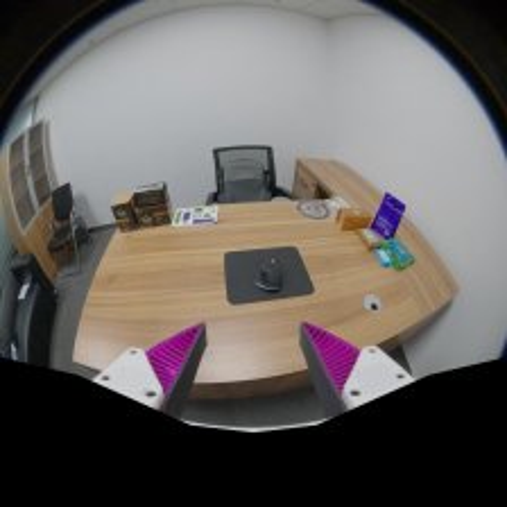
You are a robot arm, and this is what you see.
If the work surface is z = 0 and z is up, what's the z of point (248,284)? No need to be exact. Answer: 0 centimetres
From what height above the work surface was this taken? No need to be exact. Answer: 47 centimetres
